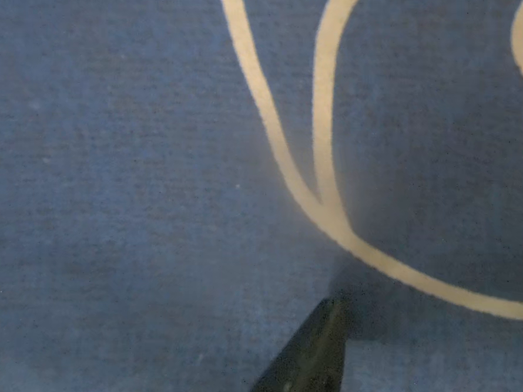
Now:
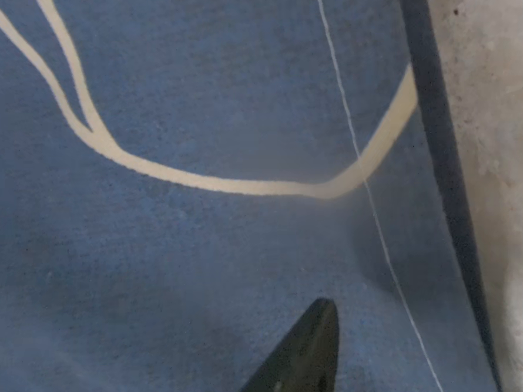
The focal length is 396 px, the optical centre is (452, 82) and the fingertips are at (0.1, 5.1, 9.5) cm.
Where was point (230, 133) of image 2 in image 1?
out of view
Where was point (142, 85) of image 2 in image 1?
[415, 167]
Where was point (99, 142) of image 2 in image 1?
[326, 217]
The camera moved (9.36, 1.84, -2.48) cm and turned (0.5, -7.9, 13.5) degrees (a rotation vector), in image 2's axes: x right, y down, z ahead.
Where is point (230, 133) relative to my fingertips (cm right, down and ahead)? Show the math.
Match in image 1: out of view, so can't triangulate
Depth ≈ 10.7 cm
Right of the camera = (x − centre x) × depth ÷ focal length = (230 − 452) × 10.7 ÷ 396 = -6.0 cm
Down from the camera = (y − centre y) × depth ÷ focal length = (133 − 82) × 10.7 ÷ 396 = 1.4 cm
From the fingertips = (right, down, depth) − fingertips = (-6.0, 1.4, 10.7) − (0.1, 5.1, 9.5) = (-6.1, -3.7, 1.2) cm
Is that point where the fingertips would close? no
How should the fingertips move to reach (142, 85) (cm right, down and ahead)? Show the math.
Match in image 1: (415, 167)
Lens distortion: small
Without the rotation = (415, 167) rotated by (-0.5, 7.9, -13.5) degrees = (491, 170)
Shift in x = 491 − 142 = 349 px
Pixels from centre = 491 − 452 = 39 px
Depth = (focal length × move right − pixels from centre × move ahead) ÷ shift = (396 × 9.36 − 39 × (-2.48)) ÷ 349 = (3706.56 − (-96.72)) ÷ 349 = 3803.28 ÷ 349 = 10.9 cm
Right of the camera = (x − centre x) × depth ÷ focal length = (142 − 452) × 10.9 ÷ 396 = -8.5 cm
Down from the camera = (y − centre y) × depth ÷ focal length = (85 − 82) × 10.9 ÷ 396 = 0.1 cm
From the fingertips = (right, down, depth) − fingertips = (-8.5, 0.1, 10.9) − (0.1, 5.1, 9.5) = (-8.6, -5.0, 1.4) cm
Is that point where the fingertips would close? no
